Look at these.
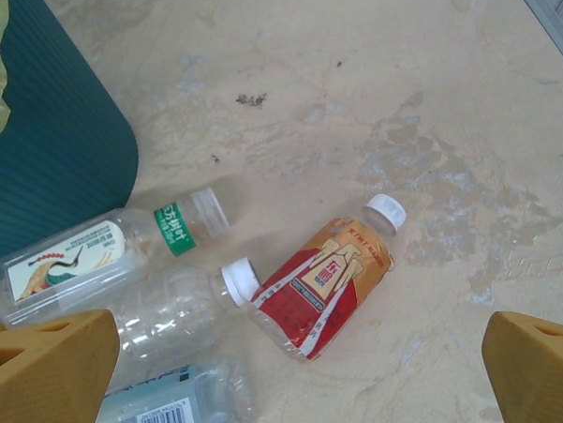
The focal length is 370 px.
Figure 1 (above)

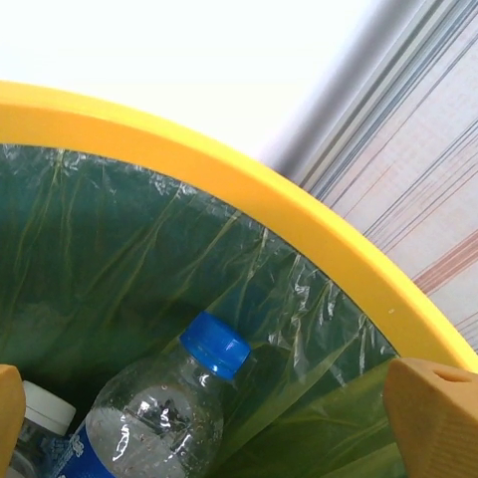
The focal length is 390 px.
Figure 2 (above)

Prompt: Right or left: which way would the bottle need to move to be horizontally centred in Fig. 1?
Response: right

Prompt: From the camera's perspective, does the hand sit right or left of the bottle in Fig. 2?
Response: right

